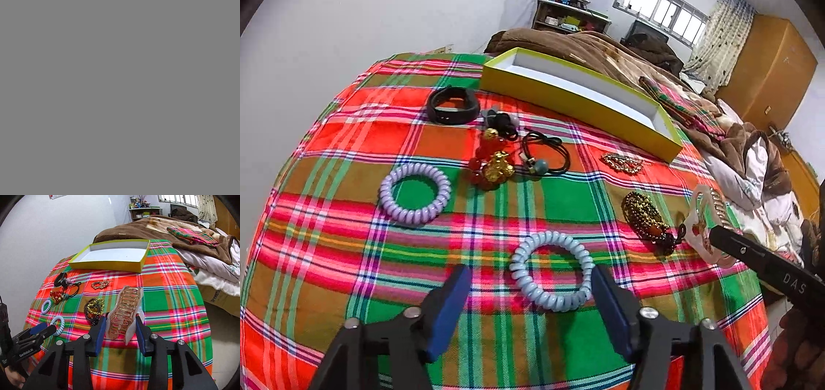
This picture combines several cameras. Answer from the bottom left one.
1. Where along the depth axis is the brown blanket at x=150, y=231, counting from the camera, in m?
About 0.470 m from the camera.
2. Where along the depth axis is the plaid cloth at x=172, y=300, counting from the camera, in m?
About 0.154 m from the camera.
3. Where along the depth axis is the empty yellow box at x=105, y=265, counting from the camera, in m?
About 0.243 m from the camera.
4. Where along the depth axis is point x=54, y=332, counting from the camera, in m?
About 0.146 m from the camera.
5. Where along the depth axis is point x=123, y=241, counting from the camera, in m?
About 0.302 m from the camera.
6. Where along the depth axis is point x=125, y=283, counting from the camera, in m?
About 0.207 m from the camera.
